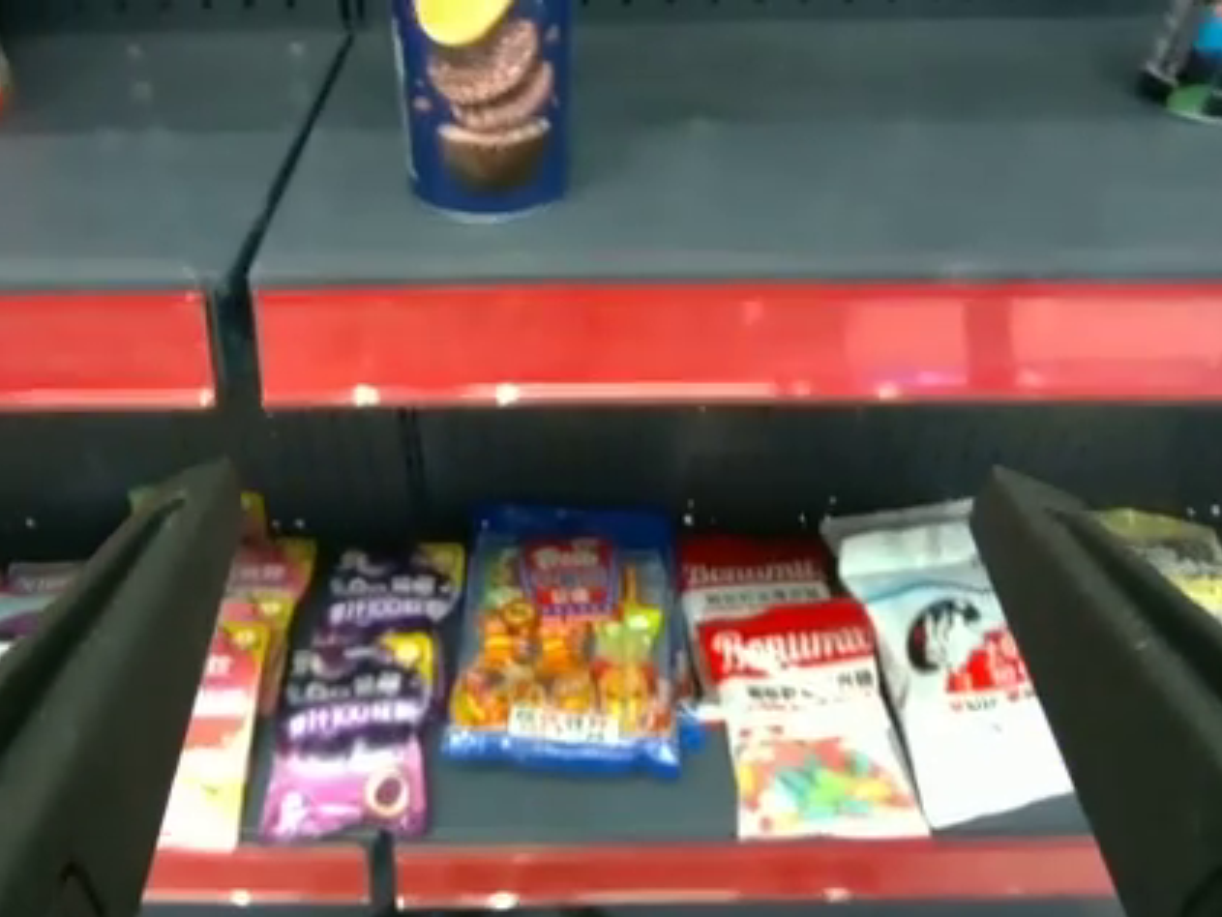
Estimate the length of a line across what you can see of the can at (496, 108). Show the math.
True size ≈ 6.0 cm
Endpoints: (402, 108), (567, 108)
Size in pixels = 567 - 402 = 165 px
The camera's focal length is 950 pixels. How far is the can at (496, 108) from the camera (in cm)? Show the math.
Distance from the camera = focal length × true size / size in pixels = 950 × 6.0 / 165 = 34.5 cm
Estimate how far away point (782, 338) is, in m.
0.328
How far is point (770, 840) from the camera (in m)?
0.620
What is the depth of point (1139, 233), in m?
0.342
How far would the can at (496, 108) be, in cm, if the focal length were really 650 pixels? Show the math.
Distance from the camera = focal length × true size / size in pixels = 650 × 6.0 / 165 = 23.6 cm
